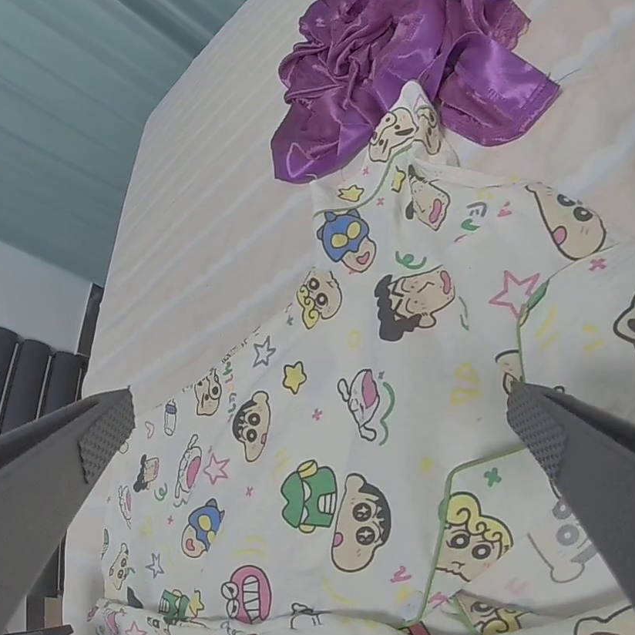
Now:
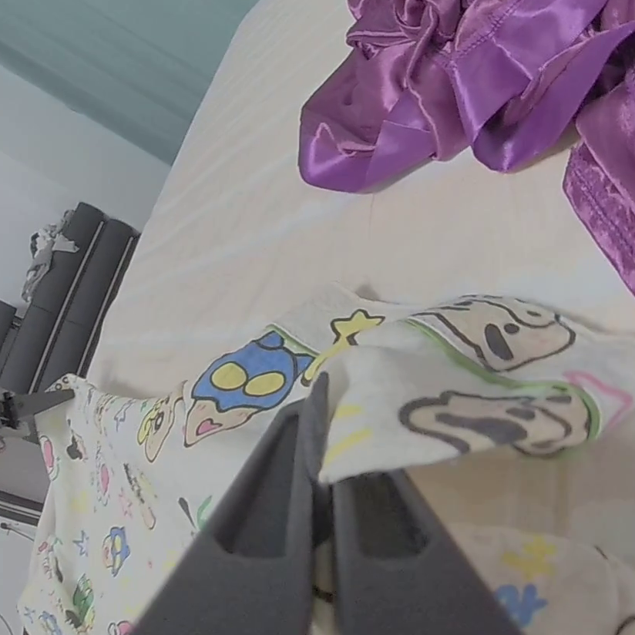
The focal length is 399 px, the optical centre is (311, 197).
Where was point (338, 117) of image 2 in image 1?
[303, 136]
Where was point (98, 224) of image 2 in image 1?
[14, 346]
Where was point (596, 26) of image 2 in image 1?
[439, 53]
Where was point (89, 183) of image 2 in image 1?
out of view
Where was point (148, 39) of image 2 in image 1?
[48, 149]
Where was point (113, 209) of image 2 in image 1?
[26, 329]
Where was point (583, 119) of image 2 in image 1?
[441, 92]
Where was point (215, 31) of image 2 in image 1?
[114, 135]
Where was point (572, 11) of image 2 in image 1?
[427, 50]
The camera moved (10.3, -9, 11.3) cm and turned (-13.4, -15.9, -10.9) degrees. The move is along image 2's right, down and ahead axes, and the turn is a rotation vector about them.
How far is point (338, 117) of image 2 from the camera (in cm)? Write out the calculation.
Same point in image 1: (303, 136)
Lens distortion: small
Corrected for the turn = (303, 136) rotated by (13.4, 15.9, 10.9) degrees = (442, 41)
Disparity in x = 442 − 338 = 104 px
Pixels from centre = 442 − 311 = 131 px
Depth = (focal length × move right − pixels from centre × move ahead) / disparity = (399 × 10.3 − 131 × 11.3) / 104 = (4109.7 − 1480.3) / 104 = 2629.4 / 104 = 25.3 cm
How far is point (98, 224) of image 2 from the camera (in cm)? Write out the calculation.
Same point in image 1: (14, 346)
Lens distortion: too large to triangulate
Estimated depth ≈ 198.7 cm
